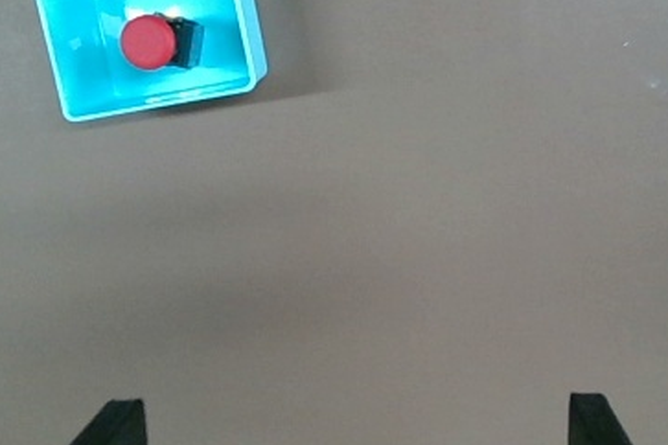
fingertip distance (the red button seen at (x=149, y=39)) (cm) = 39.5
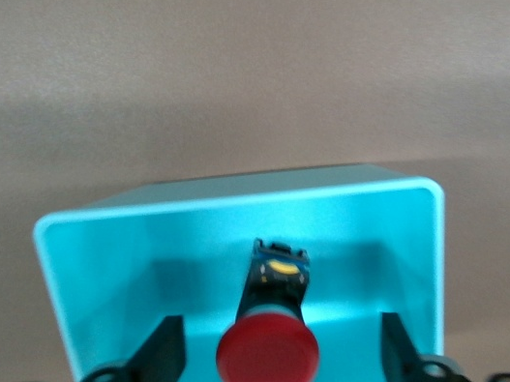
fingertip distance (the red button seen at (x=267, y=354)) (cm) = 3.2
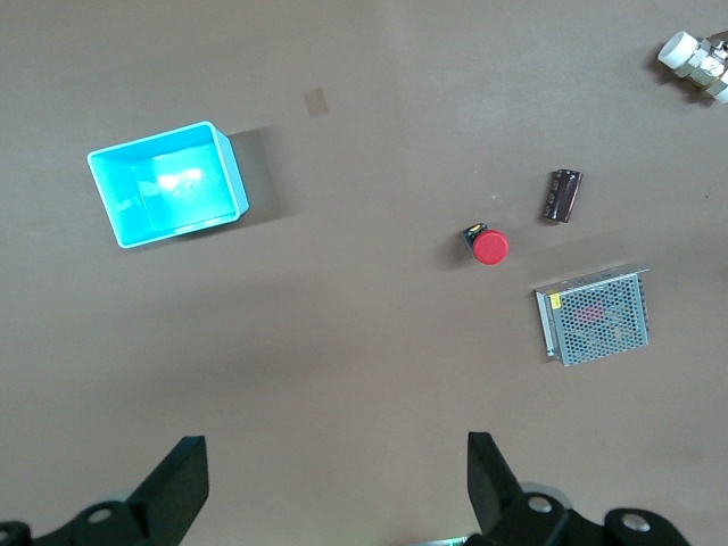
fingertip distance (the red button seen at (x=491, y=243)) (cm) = 37.0
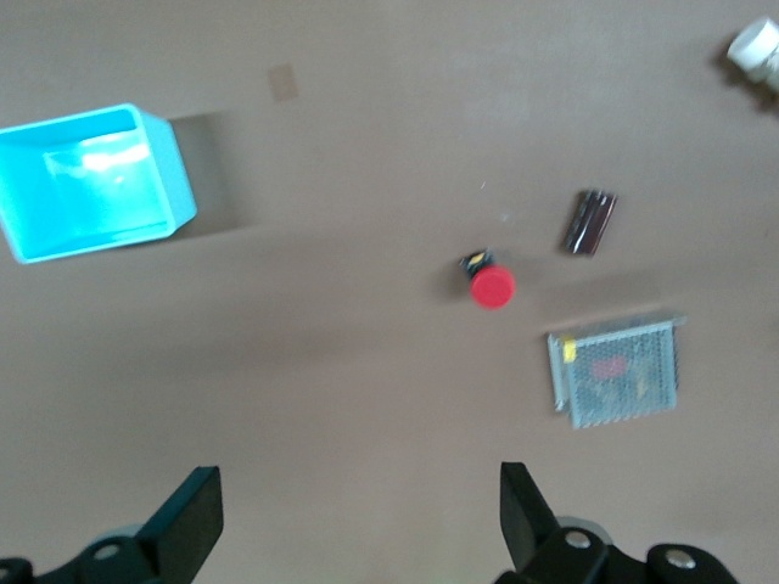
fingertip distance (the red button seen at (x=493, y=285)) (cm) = 27.9
